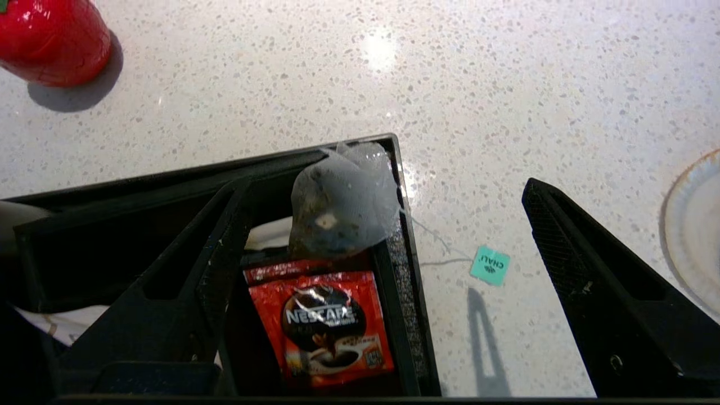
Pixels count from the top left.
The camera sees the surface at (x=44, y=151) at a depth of 28.0 cm.
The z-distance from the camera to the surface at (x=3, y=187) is 27.6 cm.
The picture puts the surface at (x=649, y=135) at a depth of 24.8 cm.
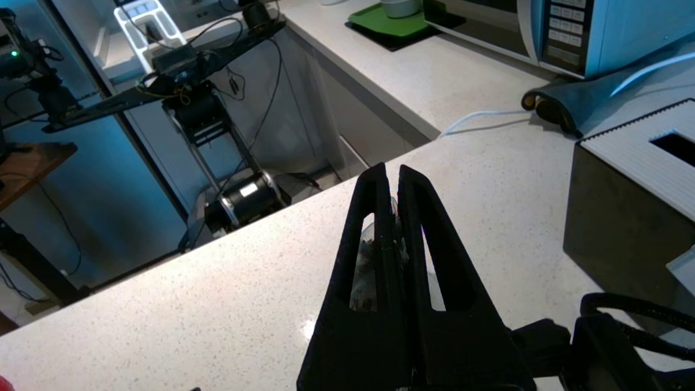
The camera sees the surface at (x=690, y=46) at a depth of 70.1 cm.
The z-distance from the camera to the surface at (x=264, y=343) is 49.4 cm.
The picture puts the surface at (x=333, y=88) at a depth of 136.3 cm.
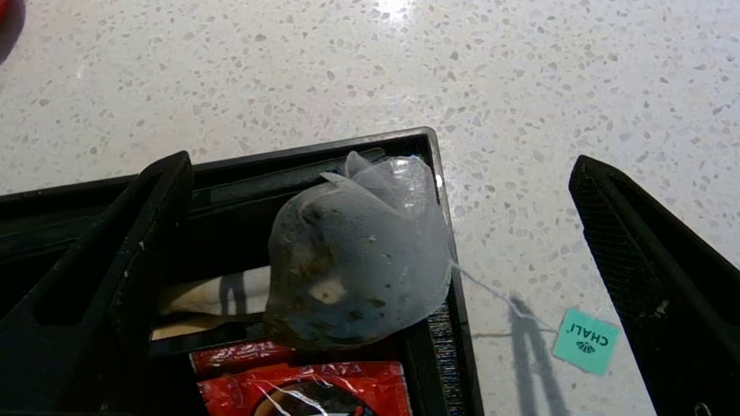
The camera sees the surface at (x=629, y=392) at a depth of 21.0 cm.
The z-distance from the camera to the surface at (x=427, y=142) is 22.0 cm.
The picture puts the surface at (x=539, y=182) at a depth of 23.0 cm.
